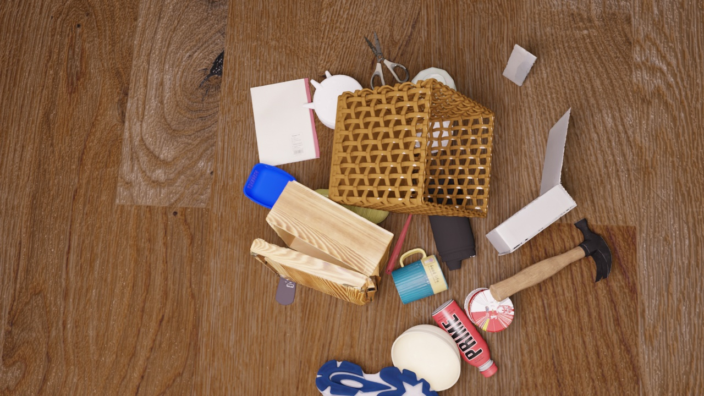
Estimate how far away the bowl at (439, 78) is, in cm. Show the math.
Endpoints: (411, 80), (456, 87)
Real span: about 10.8 cm
Span in the image = sqrt((456 - 411)^2 + (87 - 80)^2) = 46 px
Focal length: about 500 px
Depth = focal length * real span / span in the image = 500 * 10.8 / 46 = 117.4 cm
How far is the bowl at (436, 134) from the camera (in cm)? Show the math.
Endpoints: (416, 133), (452, 132)
Real span: about 8.4 cm
Span in the image = sqrt((452 - 416)^2 + (133 - 132)^2) = 36 px
Depth = focal length * real span / span in the image = 500 * 8.4 / 36 = 116.7 cm
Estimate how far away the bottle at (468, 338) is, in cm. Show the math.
Endpoints: (441, 304), (493, 374)
Real span: about 19.1 cm
Span in the image = sqrt((493 - 441)^2 + (374 - 304)^2) = 87 px
Depth = focal length * real span / span in the image = 500 * 19.1 / 87 = 109.8 cm
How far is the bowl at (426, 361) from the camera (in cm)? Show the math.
Endpoints: (396, 338), (459, 377)
Real span: about 16.1 cm
Span in the image = sqrt((459 - 396)^2 + (377 - 338)^2) = 74 px
Depth = focal length * real span / span in the image = 500 * 16.1 / 74 = 108.8 cm
